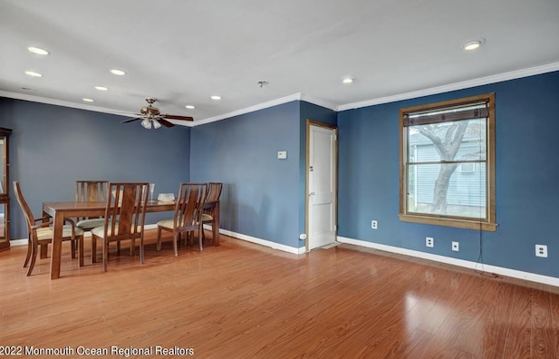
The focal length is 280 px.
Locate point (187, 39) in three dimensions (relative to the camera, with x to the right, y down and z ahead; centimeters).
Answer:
(-81, -124, 247)

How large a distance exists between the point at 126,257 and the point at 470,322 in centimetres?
391

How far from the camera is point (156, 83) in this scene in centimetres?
365

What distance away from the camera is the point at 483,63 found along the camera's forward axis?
2.92 meters

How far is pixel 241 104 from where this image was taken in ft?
15.2

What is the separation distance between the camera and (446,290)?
2.77 metres

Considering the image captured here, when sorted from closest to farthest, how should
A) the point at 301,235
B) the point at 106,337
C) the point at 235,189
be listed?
the point at 106,337
the point at 301,235
the point at 235,189

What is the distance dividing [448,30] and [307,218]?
279cm

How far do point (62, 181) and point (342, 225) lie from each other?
4.76 meters

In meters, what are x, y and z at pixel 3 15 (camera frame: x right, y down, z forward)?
(-2.10, -1.24, 2.11)

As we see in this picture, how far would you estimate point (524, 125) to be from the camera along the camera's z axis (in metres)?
3.12

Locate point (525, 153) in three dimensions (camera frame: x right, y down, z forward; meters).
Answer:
(2.73, -0.29, 3.11)

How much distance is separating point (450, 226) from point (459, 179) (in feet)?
1.99

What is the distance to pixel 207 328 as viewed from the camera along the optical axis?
2.05m

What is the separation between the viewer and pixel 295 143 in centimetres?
408

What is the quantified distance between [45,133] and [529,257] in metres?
6.86

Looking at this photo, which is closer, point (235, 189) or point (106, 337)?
point (106, 337)

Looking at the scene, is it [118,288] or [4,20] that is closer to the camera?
[4,20]

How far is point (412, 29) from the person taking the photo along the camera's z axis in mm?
2275

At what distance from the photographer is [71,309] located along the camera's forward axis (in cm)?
228

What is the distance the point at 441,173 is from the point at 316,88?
2.02m

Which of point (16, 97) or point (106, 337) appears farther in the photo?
point (16, 97)

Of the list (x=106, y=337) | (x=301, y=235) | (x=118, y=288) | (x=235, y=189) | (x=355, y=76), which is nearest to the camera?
(x=106, y=337)
